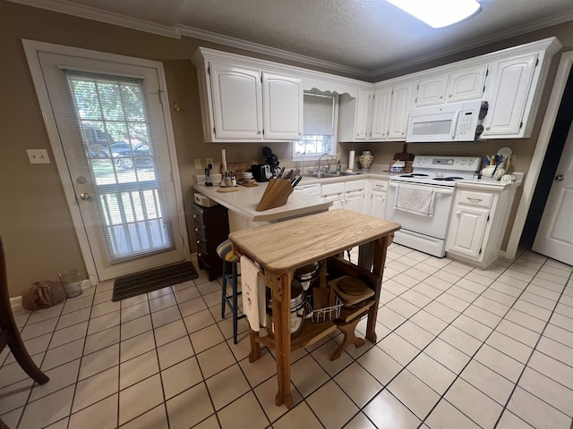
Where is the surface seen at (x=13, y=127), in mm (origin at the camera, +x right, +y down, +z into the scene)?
(-2169, -695, 1800)

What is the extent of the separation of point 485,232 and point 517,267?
68cm

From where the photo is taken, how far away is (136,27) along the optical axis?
2.09 m

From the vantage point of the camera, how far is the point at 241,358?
1503 millimetres

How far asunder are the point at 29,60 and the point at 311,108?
9.75 ft

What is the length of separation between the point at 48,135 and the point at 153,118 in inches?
32.4

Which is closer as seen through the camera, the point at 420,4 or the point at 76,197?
the point at 420,4

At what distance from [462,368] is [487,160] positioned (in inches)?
95.3

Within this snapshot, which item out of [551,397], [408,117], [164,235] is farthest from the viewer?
[408,117]

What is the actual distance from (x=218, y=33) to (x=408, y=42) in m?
2.17

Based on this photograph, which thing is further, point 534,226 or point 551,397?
point 534,226

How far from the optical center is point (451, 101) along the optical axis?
273 centimetres

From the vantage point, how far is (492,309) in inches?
76.1

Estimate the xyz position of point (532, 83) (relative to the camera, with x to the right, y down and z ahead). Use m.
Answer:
(2.36, -1.26, 2.17)

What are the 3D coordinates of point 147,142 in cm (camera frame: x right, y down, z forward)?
(-143, -74, 232)

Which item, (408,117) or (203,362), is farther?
(408,117)

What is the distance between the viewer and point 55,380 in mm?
1377

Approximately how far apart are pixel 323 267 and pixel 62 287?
244 centimetres

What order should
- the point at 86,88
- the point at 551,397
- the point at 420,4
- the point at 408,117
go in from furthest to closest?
the point at 408,117 > the point at 86,88 > the point at 420,4 > the point at 551,397

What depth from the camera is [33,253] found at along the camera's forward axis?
2020 mm

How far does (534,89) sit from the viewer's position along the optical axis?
7.11 ft

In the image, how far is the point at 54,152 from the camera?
6.40 feet

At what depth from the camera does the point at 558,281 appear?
2326mm
